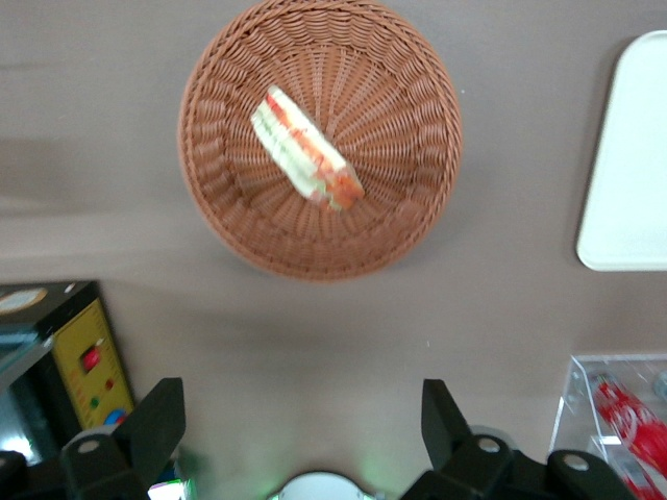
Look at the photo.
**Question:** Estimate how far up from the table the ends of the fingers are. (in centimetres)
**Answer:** 34.9 cm

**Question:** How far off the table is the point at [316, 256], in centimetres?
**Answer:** 3.3 cm

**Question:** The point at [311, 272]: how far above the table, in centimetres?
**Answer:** 5.3 cm

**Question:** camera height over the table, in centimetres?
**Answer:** 48.2 cm

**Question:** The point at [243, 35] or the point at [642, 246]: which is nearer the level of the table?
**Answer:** The point at [642, 246]

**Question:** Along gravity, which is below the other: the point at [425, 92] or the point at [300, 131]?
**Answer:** The point at [425, 92]

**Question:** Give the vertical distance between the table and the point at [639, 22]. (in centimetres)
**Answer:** 0.0 cm

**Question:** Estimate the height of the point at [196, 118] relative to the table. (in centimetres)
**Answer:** 4.8 cm

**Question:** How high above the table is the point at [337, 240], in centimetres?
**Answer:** 1.5 cm

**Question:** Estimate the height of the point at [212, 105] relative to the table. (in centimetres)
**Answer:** 3.2 cm

